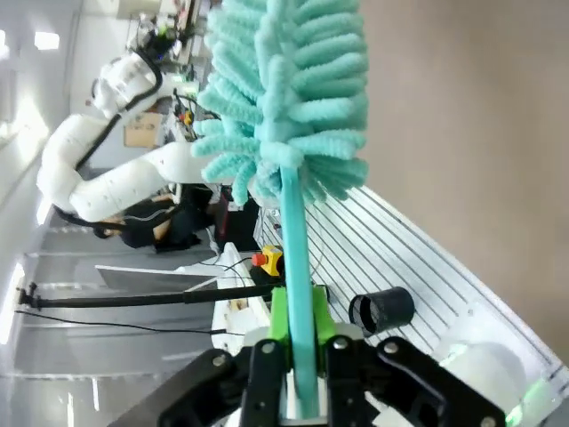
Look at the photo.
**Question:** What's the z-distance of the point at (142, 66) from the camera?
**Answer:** Approximately 838mm.

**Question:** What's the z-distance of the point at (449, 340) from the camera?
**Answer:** Approximately 470mm.

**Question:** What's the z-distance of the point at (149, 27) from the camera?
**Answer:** Approximately 752mm.

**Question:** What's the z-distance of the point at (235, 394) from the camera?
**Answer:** Approximately 102mm.

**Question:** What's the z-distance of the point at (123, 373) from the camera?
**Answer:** Approximately 2422mm.

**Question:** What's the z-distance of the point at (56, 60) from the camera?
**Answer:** Approximately 3425mm.

